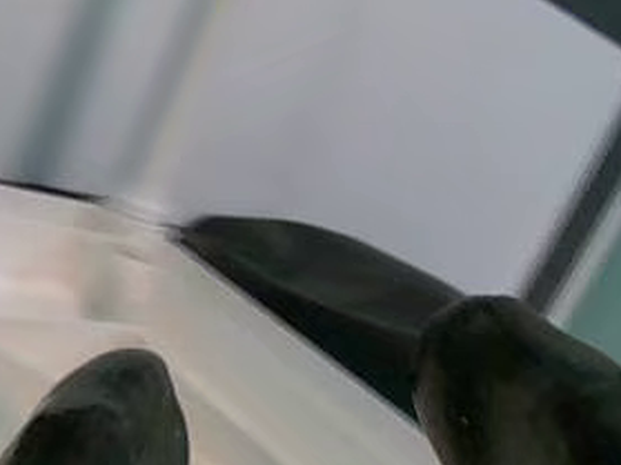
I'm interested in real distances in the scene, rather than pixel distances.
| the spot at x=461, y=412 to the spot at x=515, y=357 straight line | 10 mm |
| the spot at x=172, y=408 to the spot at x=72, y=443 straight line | 21 mm |
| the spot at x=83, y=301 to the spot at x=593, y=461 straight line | 408 mm |
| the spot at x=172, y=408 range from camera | 91 mm |
